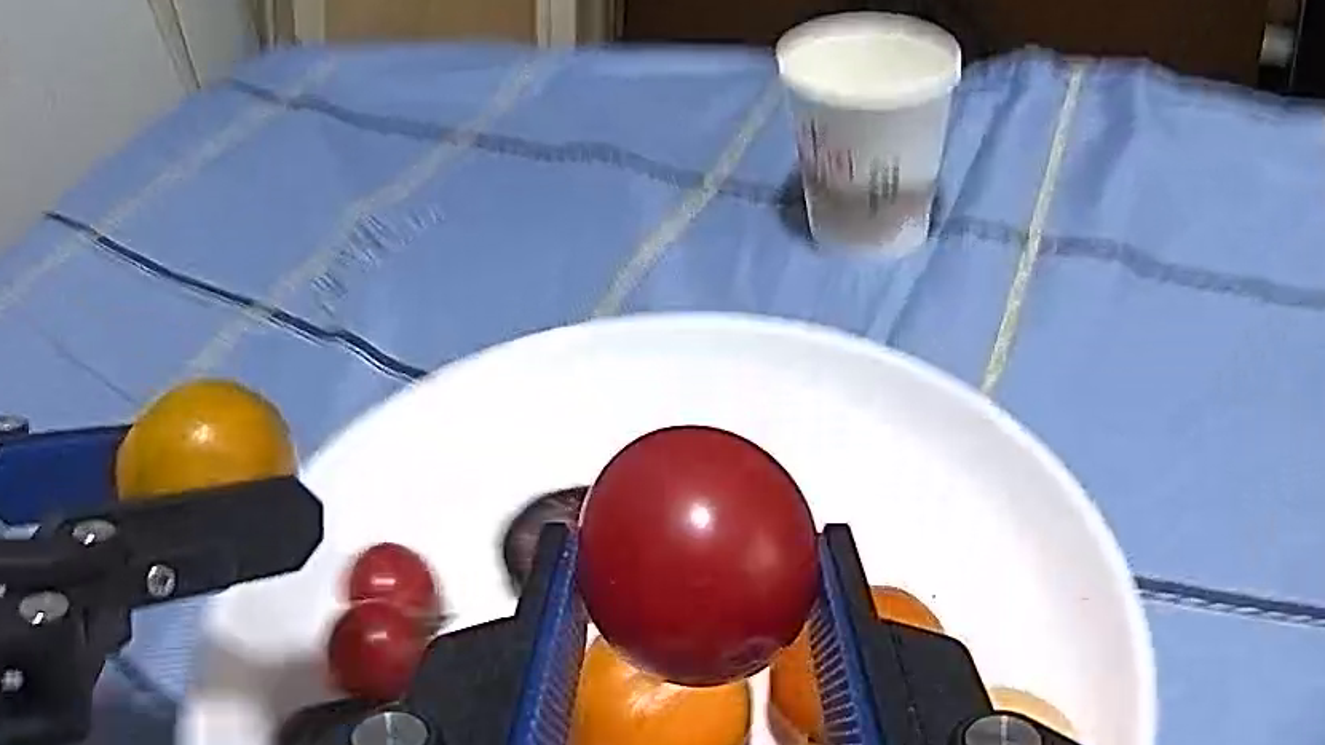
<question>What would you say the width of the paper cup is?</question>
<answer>6.0 centimetres wide.</answer>
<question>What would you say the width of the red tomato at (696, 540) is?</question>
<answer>2.8 centimetres wide.</answer>
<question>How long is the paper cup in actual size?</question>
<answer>About 10.3 centimetres, I think.</answer>
